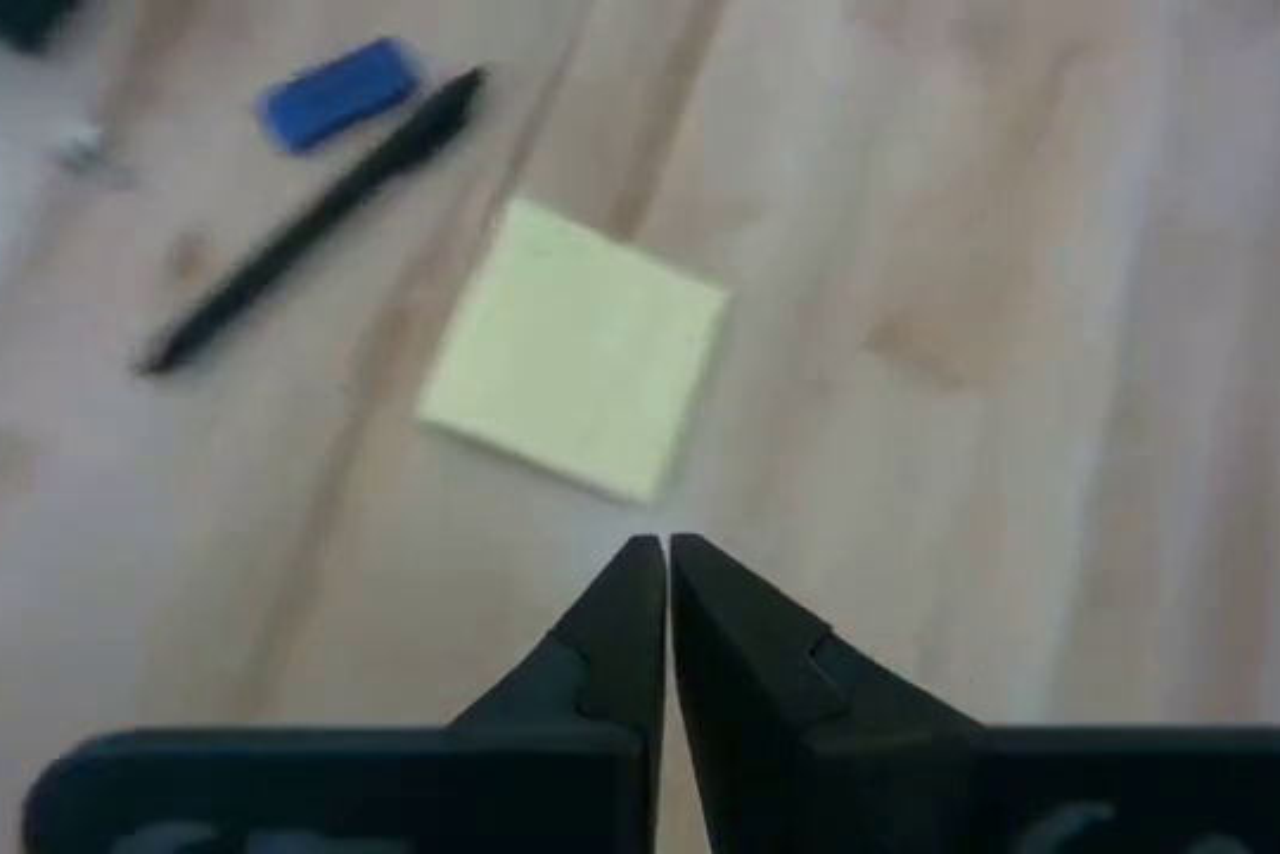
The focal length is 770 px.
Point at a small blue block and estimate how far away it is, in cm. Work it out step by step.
Location: (340, 93)
Edges: (269, 130), (406, 59)
Size in pixels = √((406 - 269)² + (130 - 59)²) = 154 px
Real size ≈ 4.9 cm
Depth = focal length · real size / size in pixels = 770 · 4.9 / 154 = 24.5 cm
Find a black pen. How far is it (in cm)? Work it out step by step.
Location: (439, 119)
Edges: (149, 374), (483, 81)
Size in pixels = √((483 - 149)² + (374 - 81)²) = 444 px
Real size ≈ 13.9 cm
Depth = focal length · real size / size in pixels = 770 · 13.9 / 444 = 24.1 cm
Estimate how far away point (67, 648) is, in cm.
20.0
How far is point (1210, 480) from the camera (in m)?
0.266
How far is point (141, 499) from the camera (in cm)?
21.2
